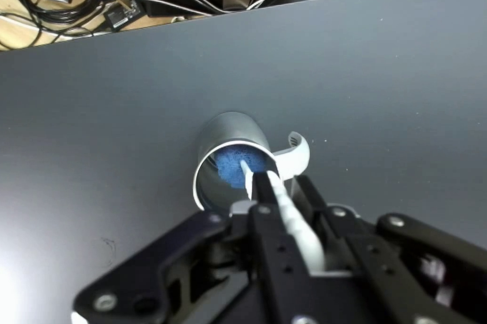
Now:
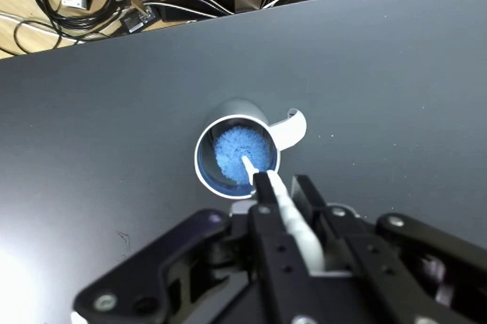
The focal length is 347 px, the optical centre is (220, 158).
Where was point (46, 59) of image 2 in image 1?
[24, 58]
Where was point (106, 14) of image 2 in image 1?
[89, 8]
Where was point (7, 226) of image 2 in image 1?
out of view
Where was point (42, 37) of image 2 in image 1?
[21, 30]
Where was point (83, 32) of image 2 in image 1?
[65, 26]
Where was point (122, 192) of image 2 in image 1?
[107, 198]
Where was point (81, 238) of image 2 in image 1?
[64, 246]
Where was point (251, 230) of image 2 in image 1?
on the gripper
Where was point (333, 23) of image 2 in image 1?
[327, 25]
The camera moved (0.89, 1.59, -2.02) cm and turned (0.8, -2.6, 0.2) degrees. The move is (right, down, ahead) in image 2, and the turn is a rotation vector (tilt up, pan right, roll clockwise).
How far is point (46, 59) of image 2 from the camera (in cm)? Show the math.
In image 1: (24, 58)
Lens distortion: small
Without the rotation = (24, 58) rotated by (-0.8, 2.6, -0.2) degrees = (45, 66)
Shift in y = 66 − 59 = 7 px, too small to triangulate
Depth ≈ 56.1 cm
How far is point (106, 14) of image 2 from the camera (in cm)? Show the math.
In image 1: (89, 8)
Lens distortion: small
Without the rotation = (89, 8) rotated by (-0.8, 2.6, -0.2) degrees = (107, 16)
Shift in y = 16 − 14 = 2 px, too small to triangulate
Depth ≈ 127.4 cm
